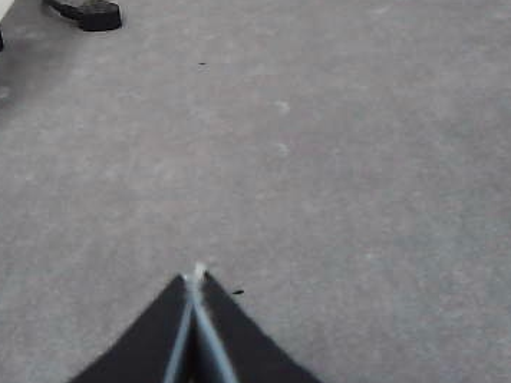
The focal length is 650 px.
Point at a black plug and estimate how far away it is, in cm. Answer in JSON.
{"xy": [98, 12], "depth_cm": 55.2}
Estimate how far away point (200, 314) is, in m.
0.110
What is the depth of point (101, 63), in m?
0.501
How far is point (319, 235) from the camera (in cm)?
32.3
